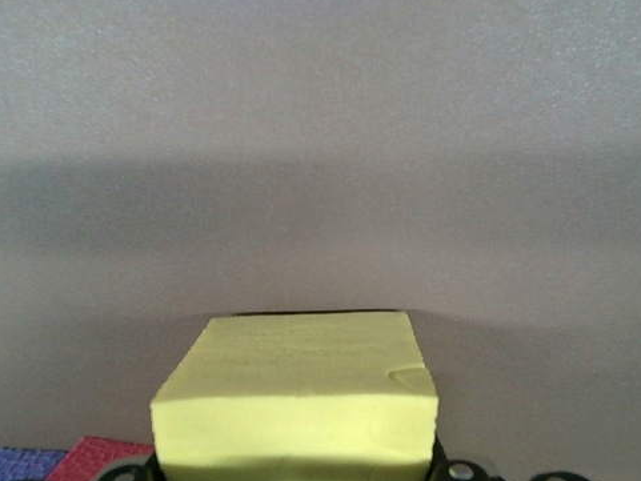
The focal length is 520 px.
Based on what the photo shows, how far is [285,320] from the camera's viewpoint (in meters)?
0.166

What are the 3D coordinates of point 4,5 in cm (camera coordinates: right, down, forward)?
(-9.8, -7.3, 16.1)

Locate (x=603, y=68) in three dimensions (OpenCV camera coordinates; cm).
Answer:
(8.4, -5.1, 14.8)

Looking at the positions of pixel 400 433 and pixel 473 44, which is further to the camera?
pixel 473 44

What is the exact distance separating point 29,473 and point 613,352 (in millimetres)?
206

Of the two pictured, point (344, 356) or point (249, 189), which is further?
point (249, 189)

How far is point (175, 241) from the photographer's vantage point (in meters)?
0.173

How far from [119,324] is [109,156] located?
58mm

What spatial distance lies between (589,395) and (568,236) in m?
0.056

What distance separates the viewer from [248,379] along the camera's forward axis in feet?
0.411

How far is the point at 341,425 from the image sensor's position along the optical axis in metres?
0.116

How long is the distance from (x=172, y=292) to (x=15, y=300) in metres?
0.058

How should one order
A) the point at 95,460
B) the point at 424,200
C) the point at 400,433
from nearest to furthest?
the point at 400,433
the point at 424,200
the point at 95,460

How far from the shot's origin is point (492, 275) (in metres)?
0.165

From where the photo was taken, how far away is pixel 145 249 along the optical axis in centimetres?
17.5

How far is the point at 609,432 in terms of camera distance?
174 mm

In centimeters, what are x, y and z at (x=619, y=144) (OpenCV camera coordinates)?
(9.1, -2.9, 15.2)

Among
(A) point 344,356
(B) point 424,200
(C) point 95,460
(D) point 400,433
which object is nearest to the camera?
(D) point 400,433

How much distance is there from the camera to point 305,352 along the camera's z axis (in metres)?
0.140

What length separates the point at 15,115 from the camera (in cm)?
16.9

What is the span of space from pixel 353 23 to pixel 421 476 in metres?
0.124

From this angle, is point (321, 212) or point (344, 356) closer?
point (344, 356)

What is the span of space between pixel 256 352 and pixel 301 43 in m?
0.091
